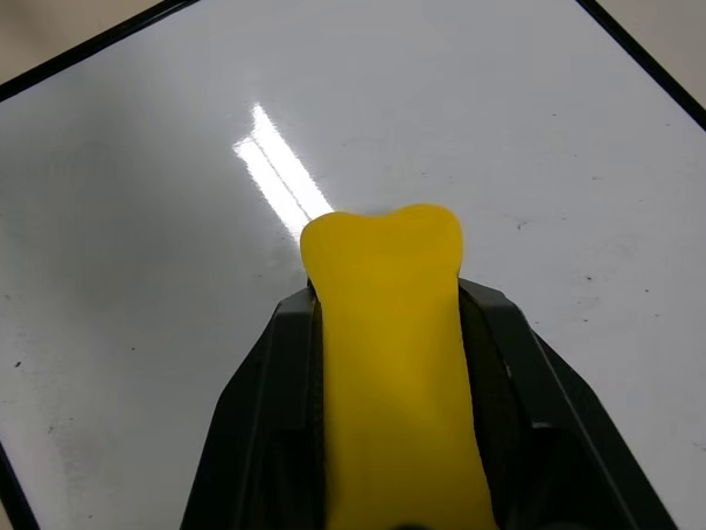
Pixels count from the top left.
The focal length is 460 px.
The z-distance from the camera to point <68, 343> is 0.107 metres.
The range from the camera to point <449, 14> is 0.139 metres.
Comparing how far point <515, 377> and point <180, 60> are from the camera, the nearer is point <515, 377>.
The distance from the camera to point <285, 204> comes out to 0.122 metres.
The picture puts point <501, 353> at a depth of 0.072 metres.
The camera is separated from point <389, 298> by 0.086 metres.
